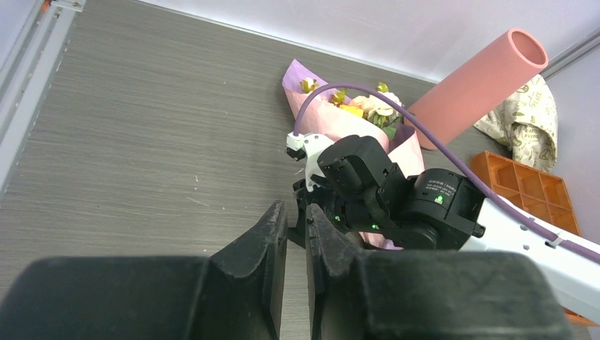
Taking depth into account, pixel column 153, row 118 and pixel column 130, row 80 are 8.7 cm apart.
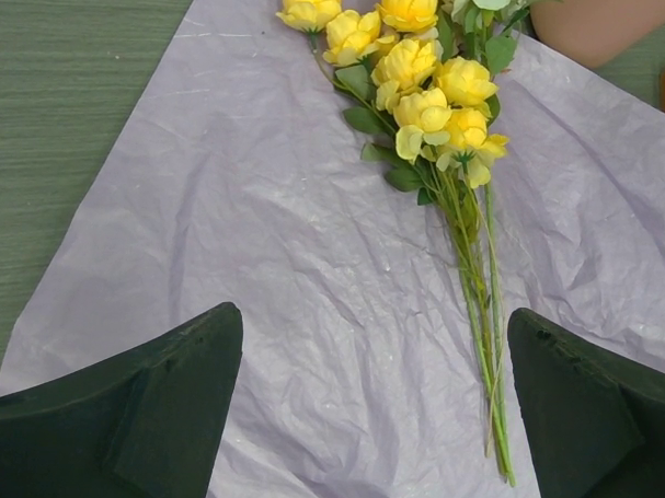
Taking depth into account, pixel column 289, row 482 and pixel column 637, row 164 are 47.0 cm apart.
